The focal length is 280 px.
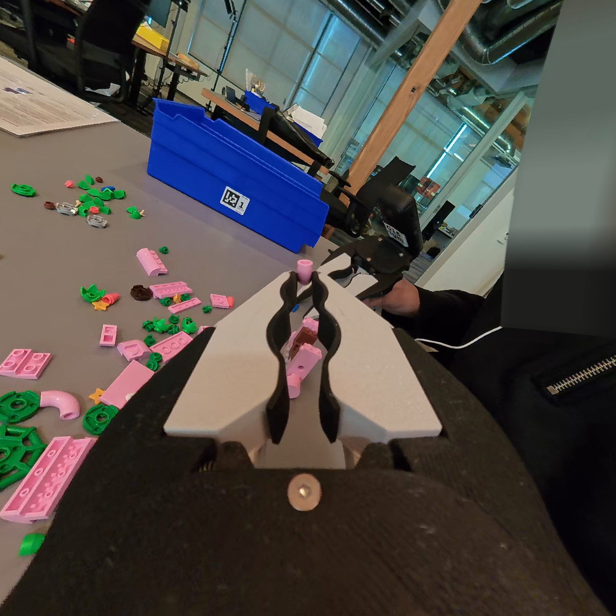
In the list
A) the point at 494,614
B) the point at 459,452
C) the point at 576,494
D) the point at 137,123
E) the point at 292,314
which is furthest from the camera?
the point at 137,123

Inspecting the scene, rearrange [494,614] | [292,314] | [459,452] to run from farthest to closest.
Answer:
[292,314]
[459,452]
[494,614]

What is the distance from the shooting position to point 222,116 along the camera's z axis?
1.61 metres

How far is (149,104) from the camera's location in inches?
142.08

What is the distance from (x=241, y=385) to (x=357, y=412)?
0.03 m

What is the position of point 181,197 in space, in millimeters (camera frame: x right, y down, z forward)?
(-194, -171, 431)

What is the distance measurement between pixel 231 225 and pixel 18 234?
262 millimetres

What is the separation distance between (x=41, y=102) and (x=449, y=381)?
0.65m

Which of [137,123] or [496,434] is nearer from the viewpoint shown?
[496,434]

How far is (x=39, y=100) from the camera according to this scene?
420mm

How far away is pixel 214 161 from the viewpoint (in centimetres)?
41.0

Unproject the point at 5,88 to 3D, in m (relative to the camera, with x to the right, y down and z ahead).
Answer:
(-0.431, -0.313, 0.394)

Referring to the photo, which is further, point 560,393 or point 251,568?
point 560,393

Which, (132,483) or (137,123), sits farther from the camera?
(137,123)

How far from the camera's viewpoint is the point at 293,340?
0.900ft

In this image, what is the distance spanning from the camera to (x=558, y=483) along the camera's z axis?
0.21 metres

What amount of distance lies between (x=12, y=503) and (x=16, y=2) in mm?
2958

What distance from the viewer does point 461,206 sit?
14.515ft

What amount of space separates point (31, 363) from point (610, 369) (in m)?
0.38

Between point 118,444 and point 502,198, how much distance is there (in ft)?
11.02

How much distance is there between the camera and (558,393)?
0.756 ft

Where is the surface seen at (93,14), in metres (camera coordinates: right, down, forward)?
(-1.086, -1.488, 1.386)

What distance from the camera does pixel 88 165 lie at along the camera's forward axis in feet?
1.17
